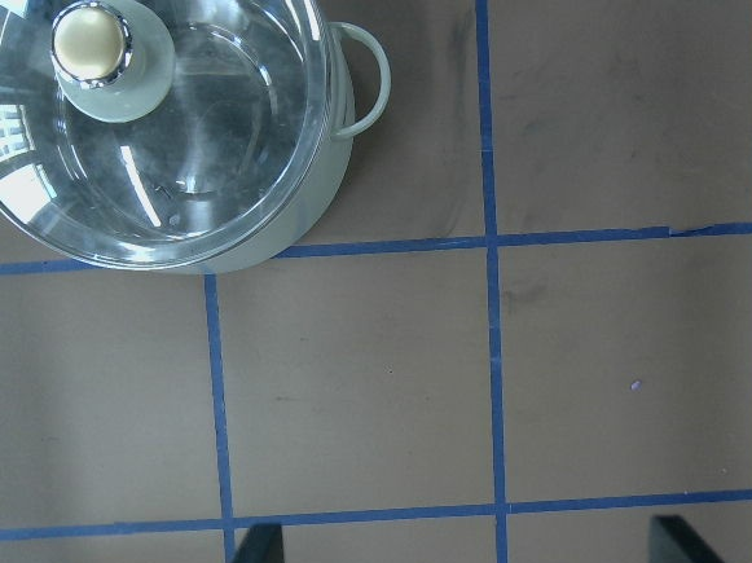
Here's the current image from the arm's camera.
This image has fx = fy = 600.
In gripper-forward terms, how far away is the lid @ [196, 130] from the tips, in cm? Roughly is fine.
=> ~31cm.
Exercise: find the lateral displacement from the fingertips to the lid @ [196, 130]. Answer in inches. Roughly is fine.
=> Left: 7in.
